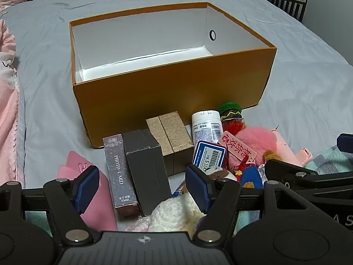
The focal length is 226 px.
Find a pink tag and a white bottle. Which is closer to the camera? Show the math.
Pink tag: at (239, 146), depth ~ 26.8 cm
White bottle: at (206, 126), depth ~ 31.0 cm
Depths: 26.8 < 31.0
Closer to the camera: pink tag
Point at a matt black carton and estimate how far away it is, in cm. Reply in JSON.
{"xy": [149, 167], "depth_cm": 21.3}
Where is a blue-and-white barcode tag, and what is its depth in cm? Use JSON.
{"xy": [210, 155], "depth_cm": 28.2}
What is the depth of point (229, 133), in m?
0.288
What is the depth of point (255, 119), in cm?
35.5
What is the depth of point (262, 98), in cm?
39.0
